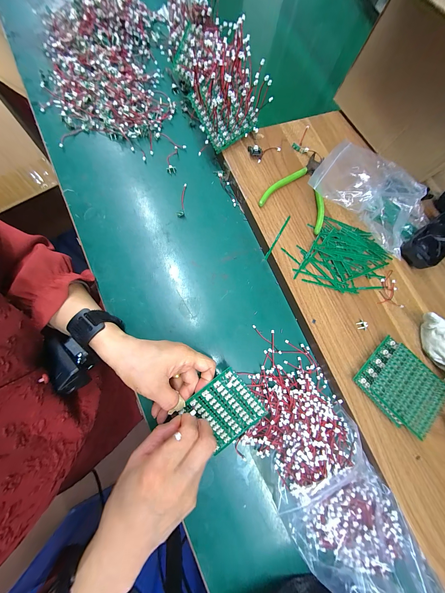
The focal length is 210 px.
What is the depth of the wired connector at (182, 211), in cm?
34.7
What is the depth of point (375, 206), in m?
0.302
